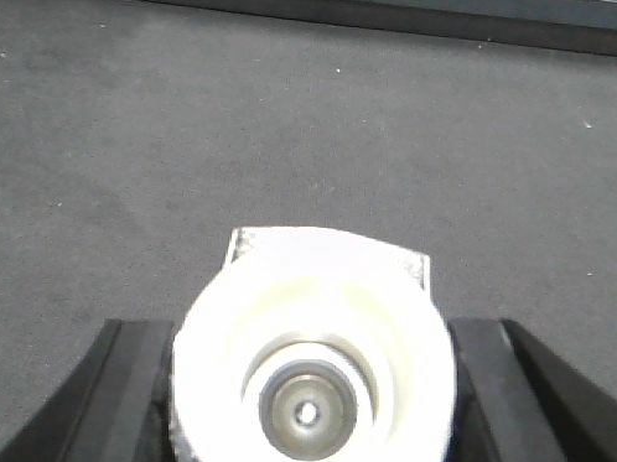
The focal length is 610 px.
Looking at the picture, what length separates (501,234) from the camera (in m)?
0.605

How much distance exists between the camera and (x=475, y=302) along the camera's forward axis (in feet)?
1.780

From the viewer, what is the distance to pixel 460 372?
9.9 centimetres

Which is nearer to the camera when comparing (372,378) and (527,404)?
(527,404)

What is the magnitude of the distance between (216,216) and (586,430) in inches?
20.66

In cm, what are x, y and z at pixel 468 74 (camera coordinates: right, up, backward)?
(21.5, 20.9, -81.4)

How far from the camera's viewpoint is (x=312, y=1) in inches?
32.94

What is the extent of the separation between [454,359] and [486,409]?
12 mm

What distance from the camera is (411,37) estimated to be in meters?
0.867

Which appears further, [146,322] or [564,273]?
[564,273]

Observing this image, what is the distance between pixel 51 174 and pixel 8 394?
0.240 meters

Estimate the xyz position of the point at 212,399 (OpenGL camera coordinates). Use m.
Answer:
(-0.016, -0.027, -0.102)

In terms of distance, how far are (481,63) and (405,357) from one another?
31.60 inches

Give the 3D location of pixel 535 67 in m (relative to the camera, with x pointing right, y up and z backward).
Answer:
(0.314, 0.227, -0.842)

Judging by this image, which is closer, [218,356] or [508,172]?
[218,356]

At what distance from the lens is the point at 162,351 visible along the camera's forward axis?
102 millimetres

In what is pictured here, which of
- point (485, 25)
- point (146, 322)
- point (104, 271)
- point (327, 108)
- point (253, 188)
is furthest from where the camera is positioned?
point (485, 25)

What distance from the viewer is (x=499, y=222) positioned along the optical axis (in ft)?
2.028

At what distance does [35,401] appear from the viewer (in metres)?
0.441

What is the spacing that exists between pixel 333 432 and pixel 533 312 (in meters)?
0.471

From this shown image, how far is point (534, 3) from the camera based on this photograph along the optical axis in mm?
822

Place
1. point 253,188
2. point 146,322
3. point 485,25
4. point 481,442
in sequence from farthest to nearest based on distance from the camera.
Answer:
point 485,25 > point 253,188 > point 146,322 > point 481,442

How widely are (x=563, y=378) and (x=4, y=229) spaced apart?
0.553m
